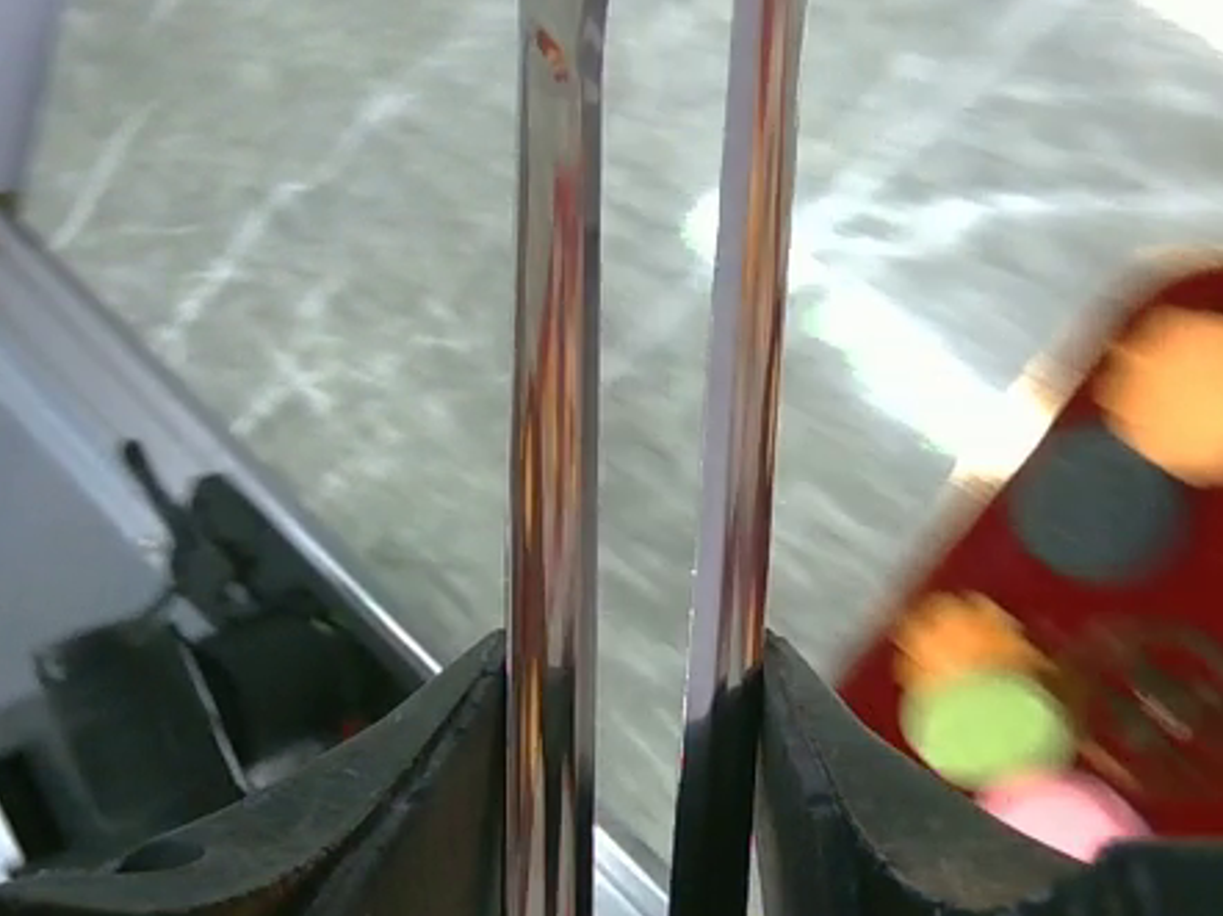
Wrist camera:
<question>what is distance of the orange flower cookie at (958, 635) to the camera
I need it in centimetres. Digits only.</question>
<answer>33.8</answer>
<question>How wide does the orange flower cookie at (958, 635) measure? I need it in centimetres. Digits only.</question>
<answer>2.4</answer>
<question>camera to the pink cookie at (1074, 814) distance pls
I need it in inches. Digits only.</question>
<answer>12.9</answer>
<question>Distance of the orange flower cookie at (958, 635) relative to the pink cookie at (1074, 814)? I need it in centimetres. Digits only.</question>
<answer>6.4</answer>
